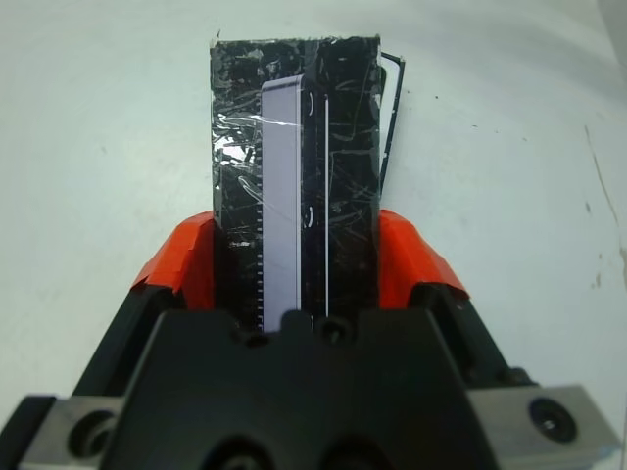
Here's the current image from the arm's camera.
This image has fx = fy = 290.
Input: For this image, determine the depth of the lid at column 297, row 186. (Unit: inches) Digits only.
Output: 4.2
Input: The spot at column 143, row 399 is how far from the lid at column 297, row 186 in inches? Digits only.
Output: 3.2
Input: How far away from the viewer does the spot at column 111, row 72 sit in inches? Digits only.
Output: 6.9
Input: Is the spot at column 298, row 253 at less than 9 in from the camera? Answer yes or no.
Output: Yes.
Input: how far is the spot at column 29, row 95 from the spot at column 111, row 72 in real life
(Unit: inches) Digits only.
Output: 1.8
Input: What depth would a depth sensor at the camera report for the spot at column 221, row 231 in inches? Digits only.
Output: 4.4
